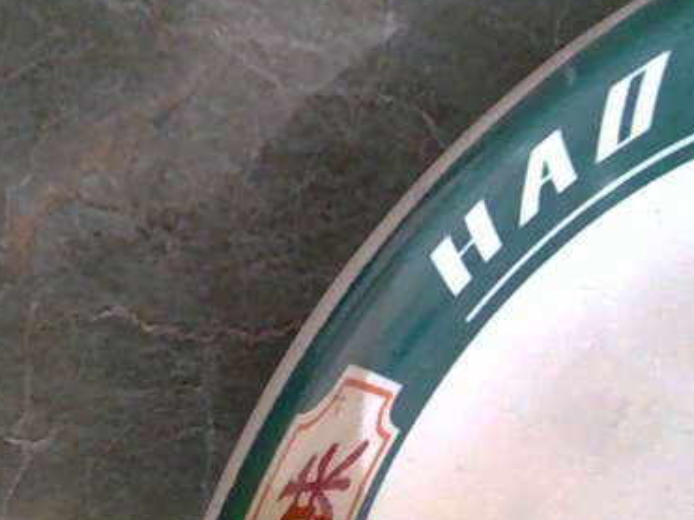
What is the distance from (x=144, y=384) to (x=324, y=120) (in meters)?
0.037

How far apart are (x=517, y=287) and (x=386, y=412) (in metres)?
0.021

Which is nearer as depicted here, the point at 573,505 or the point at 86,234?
the point at 86,234

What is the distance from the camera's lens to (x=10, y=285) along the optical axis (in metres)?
0.076

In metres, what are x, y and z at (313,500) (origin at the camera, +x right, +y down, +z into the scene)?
(-0.004, 0.027, 0.082)

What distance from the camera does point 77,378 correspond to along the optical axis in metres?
0.082

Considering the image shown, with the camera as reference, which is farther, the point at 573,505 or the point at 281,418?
the point at 573,505

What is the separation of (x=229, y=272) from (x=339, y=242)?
0.014m

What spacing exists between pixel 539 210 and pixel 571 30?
0.079 feet

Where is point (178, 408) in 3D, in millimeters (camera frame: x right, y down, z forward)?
(-21, 18, 88)

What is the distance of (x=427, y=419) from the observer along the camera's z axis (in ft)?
0.299

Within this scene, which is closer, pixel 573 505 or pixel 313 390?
pixel 313 390

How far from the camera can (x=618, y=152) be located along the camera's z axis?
0.281 ft

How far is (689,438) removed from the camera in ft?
0.368

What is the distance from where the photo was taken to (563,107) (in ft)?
0.256

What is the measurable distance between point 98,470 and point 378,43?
0.197ft

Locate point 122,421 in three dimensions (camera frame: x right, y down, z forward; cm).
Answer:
(-2.7, 2.0, 8.5)

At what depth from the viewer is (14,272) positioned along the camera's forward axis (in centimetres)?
7.6

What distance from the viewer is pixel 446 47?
88 millimetres

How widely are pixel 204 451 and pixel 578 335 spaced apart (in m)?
0.050

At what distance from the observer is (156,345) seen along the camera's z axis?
84mm
